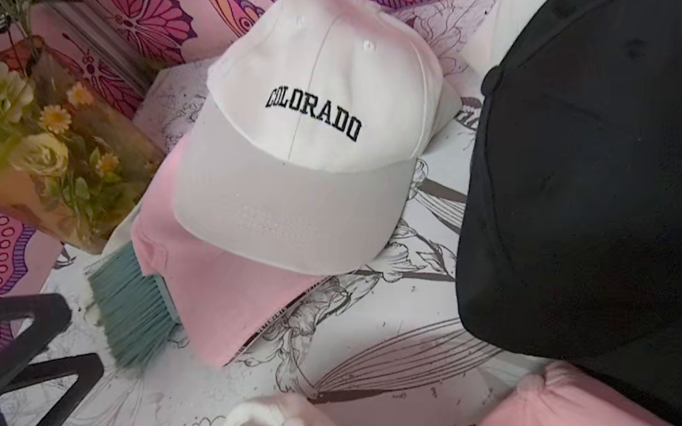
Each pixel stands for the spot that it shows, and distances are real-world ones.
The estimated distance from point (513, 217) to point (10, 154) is 466 mm.
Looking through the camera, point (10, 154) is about 477 mm away.
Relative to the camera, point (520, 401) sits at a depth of 251 mm.
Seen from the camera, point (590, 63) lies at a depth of 211 mm.
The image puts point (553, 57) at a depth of 229 mm.
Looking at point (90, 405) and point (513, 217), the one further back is point (90, 405).
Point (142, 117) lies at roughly 690 mm from the camera.
